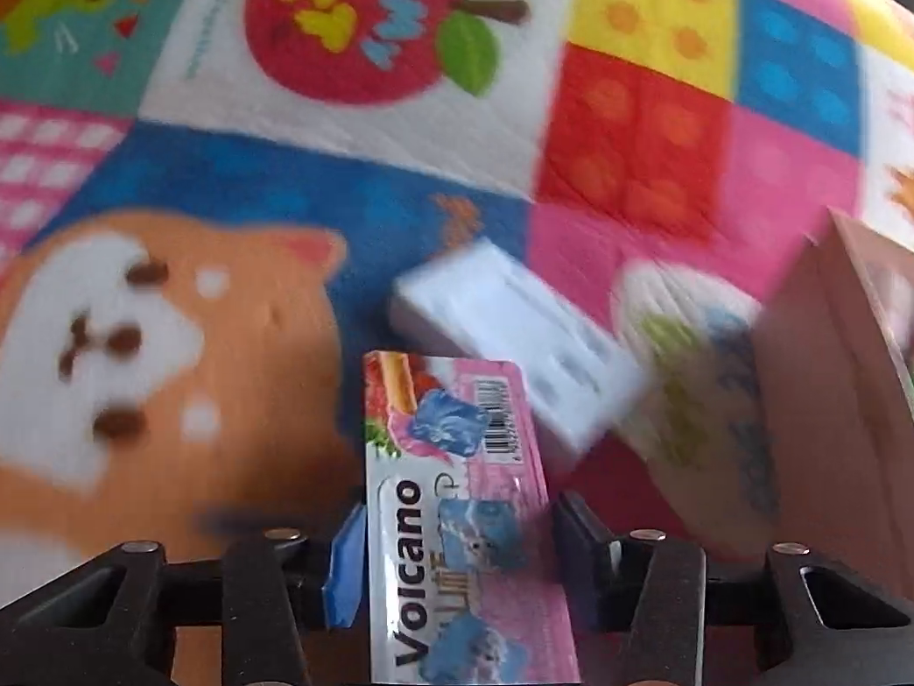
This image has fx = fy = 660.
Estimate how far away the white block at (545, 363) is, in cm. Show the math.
Real size ≈ 8.2 cm
Edge pixels: (418, 267), (617, 418)
Apparent size = √((617 - 418)² + (418 - 267)²) = 250 px
Depth = focal length × real size / apparent size = 660 × 8.2 / 250 = 21.6 cm
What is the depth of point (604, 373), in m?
0.21
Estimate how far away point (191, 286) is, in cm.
21.3
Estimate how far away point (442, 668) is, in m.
0.11
